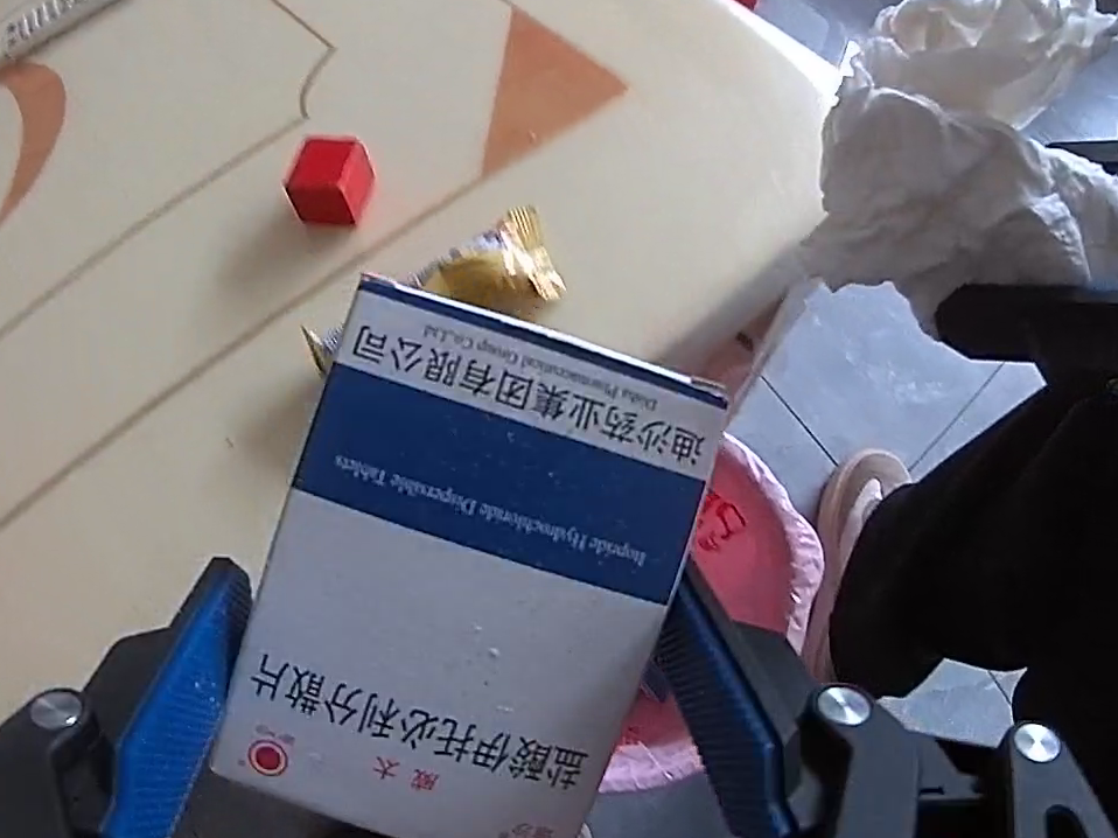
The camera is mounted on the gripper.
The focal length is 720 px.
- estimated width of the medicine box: 2.4 in
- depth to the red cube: 11.8 in
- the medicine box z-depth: 4.1 in
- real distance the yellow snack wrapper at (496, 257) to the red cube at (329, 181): 3.3 in
